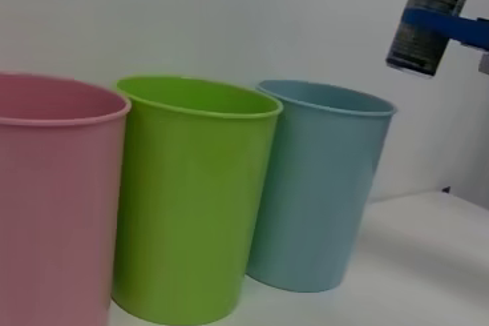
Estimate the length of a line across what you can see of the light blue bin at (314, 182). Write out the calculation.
True span ≈ 25.2 cm
Edges: (315, 291), (327, 86)
Span in pixels = √((327 − 315)² + (291 − 86)²) = 205 px
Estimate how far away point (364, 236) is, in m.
0.79
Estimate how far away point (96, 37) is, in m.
0.53
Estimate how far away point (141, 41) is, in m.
0.56
